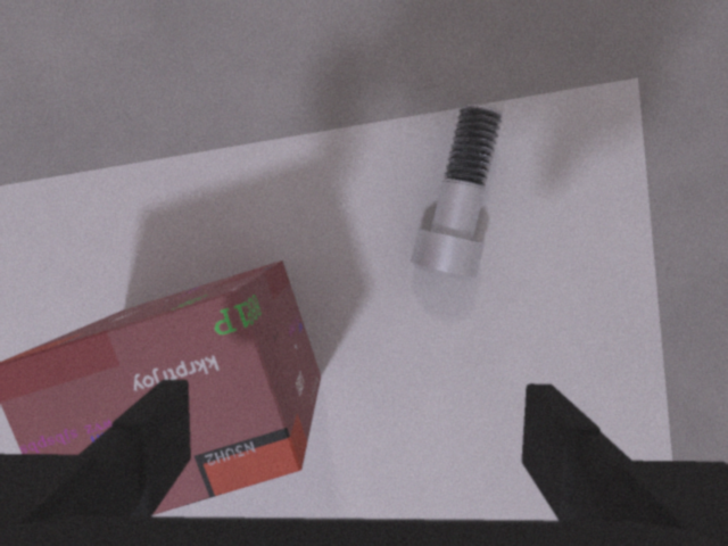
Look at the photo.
### How far away does the bolt seen at (460, 198) sit from the point where this was shot, in cm?
Its depth is about 21.0 cm.

### Which is nearer in depth, point (692, 266) or the box seen at (199, 342)?
The box seen at (199, 342) is nearer the lens.

### In this image, is point (640, 167) over 10 cm away from the camera? (yes/no)
Yes.

### Point (274, 437) and point (669, 432): how much farther off is the second one, in cm?
Roughly 9.9 cm.

